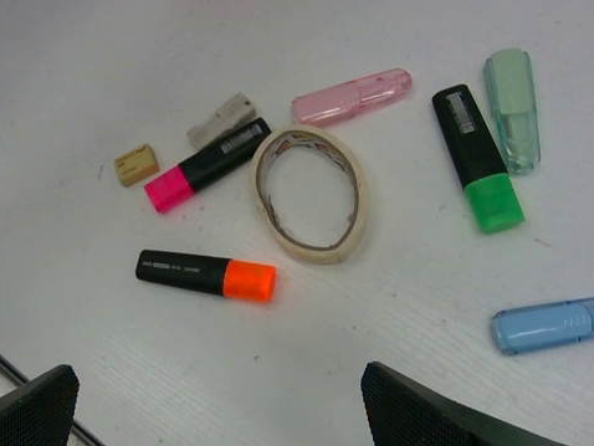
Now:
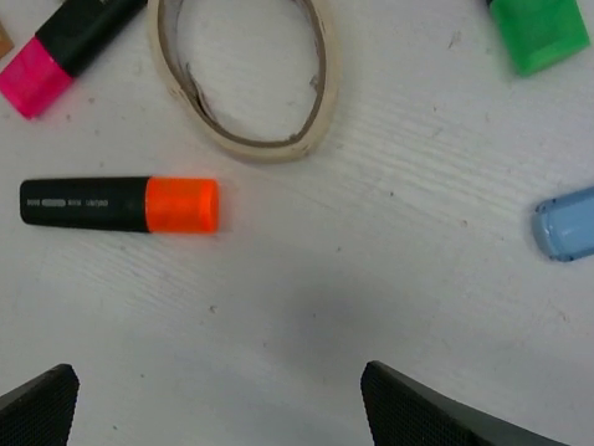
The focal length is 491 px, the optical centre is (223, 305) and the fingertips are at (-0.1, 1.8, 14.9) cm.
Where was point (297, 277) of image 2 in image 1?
[321, 343]
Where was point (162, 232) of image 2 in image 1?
[231, 297]
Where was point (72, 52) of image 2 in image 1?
[198, 178]
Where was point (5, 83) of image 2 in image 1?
[150, 189]
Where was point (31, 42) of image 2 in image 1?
[174, 168]
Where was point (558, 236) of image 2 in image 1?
[506, 335]
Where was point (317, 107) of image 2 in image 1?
[349, 230]
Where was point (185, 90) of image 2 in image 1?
[266, 209]
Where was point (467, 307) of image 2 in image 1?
[443, 381]
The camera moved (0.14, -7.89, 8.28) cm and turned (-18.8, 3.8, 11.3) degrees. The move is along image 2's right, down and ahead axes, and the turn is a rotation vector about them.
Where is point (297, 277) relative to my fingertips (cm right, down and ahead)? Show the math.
Same point in image 1: (321, 343)
Lens distortion: small
Without the rotation = (321, 343) rotated by (18.8, -3.8, -11.3) degrees = (280, 163)
Shift in y = 163 − 277 = -114 px
Pixels from centre = 163 − 305 = -142 px
Depth = (focal length × move down − pixels from centre × move ahead) ÷ shift = (491 × (-7.89) − (-142) × 8.28) ÷ (-114) = (-3873.99 − (-1175.76)) ÷ (-114) = -2698.23 ÷ (-114) = 23.7 cm
Right of the camera = (x − centre x) × depth ÷ focal length = (297 − 223) × 23.7 ÷ 491 = 3.6 cm
Down from the camera = (y − centre y) × depth ÷ focal length = (277 − 305) × 23.7 ÷ 491 = -1.4 cm
From the fingertips = (right, down, depth) − fingertips = (3.6, -1.4, 23.7) − (-0.1, 1.8, 14.9) = (3.7, -3.2, 8.8) cm
Is that point where the fingertips would close? no
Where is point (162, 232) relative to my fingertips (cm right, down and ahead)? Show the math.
Same point in image 1: (231, 297)
Lens distortion: small
Without the rotation = (231, 297) rotated by (18.8, -3.8, -11.3) degrees = (179, 132)
Shift in y = 132 − 232 = -100 px
Pixels from centre = 132 − 305 = -173 px
Depth = (focal length × move down − pixels from centre × move ahead) ÷ shift = (491 × (-7.89) − (-173) × 8.28) ÷ (-100) = (-3873.99 − (-1432.44)) ÷ (-100) = -2441.55 ÷ (-100) = 24.4 cm
Right of the camera = (x − centre x) × depth ÷ focal length = (162 − 223) × 24.4 ÷ 491 = -3.0 cm
Down from the camera = (y − centre y) × depth ÷ focal length = (232 − 305) × 24.4 ÷ 491 = -3.6 cm
From the fingertips = (right, down, depth) − fingertips = (-3.0, -3.6, 24.4) − (-0.1, 1.8, 14.9) = (-2.9, -5.4, 9.5) cm
Is that point where the fingertips would close? no
